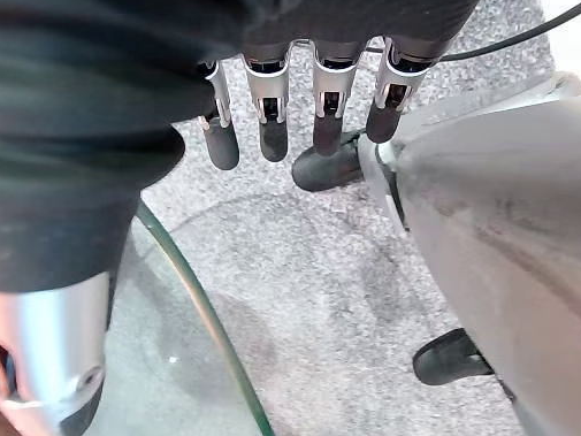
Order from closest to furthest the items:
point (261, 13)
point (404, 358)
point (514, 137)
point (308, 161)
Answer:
1. point (261, 13)
2. point (514, 137)
3. point (308, 161)
4. point (404, 358)

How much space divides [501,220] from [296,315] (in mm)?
561

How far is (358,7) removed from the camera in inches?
2.51

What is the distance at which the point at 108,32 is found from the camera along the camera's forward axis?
3.9cm

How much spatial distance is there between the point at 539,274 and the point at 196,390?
70.9cm

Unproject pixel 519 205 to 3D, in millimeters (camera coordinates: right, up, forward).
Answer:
(50, 3, 79)

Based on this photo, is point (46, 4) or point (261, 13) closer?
point (46, 4)

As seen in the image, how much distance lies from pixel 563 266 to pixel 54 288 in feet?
0.266

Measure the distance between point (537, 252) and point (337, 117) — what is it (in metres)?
0.104

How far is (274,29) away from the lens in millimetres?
67

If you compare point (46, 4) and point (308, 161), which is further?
point (308, 161)

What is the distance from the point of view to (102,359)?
0.060 m

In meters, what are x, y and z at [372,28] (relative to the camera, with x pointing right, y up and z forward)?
(0.016, 0.036, 0.072)

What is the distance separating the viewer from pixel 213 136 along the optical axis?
14.3cm

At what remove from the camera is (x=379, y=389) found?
2.038 feet

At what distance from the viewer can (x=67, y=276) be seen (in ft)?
0.152

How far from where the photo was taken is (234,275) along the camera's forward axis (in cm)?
62.1

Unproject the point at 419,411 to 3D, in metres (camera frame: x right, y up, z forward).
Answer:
(0.223, -0.335, 0.617)

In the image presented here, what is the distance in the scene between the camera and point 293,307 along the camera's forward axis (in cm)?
61.4

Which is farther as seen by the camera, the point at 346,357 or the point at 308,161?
the point at 346,357

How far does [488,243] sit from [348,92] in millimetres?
80

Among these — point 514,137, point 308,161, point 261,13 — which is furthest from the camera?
point 308,161

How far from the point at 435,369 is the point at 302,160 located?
39.3cm
